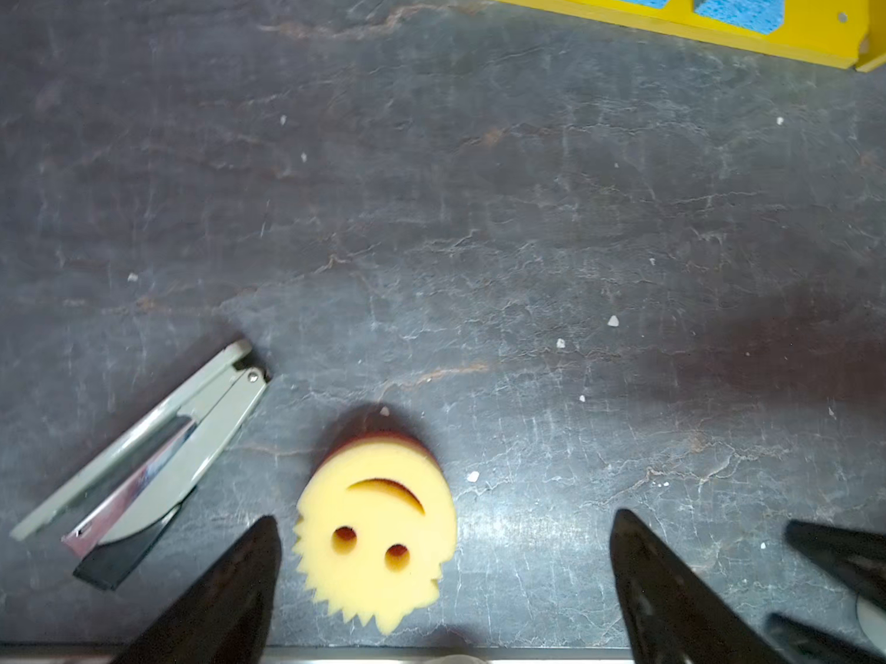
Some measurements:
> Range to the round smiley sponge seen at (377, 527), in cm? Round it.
~24 centimetres.
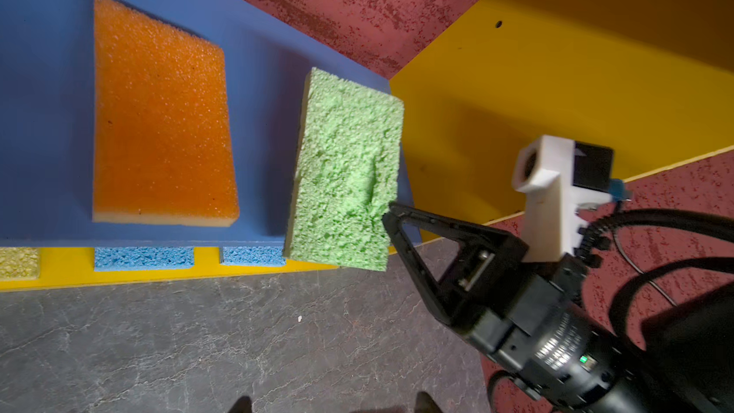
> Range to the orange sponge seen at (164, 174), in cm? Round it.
~16 centimetres.
